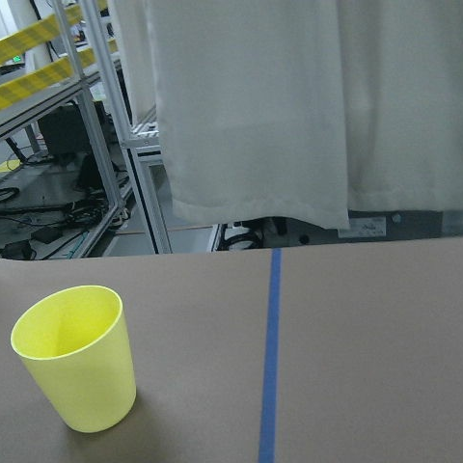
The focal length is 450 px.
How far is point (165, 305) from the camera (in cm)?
45.6
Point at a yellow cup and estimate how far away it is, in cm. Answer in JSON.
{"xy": [77, 357], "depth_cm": 28.2}
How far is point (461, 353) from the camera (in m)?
0.33
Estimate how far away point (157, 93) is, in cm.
104.1
